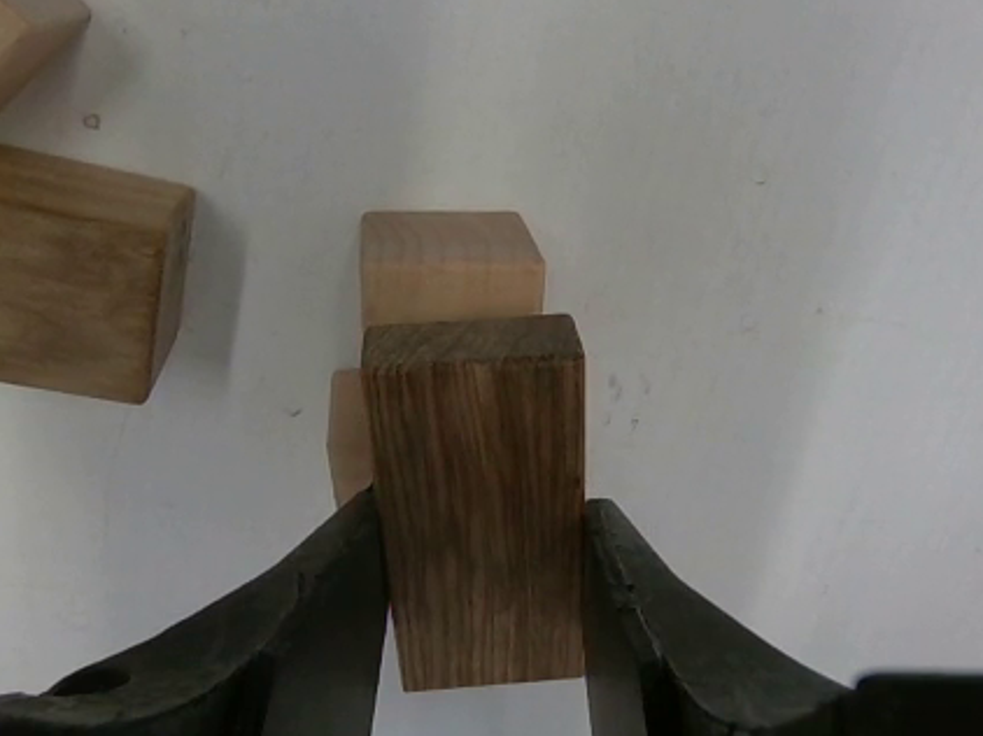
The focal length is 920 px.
The straight-line distance between the gripper tips and the light-tan cube at (450,266) is 4.0 cm.
Measured at the fingertips, my distance to the dark brown oblong block at (478,487) is 1.4 cm.
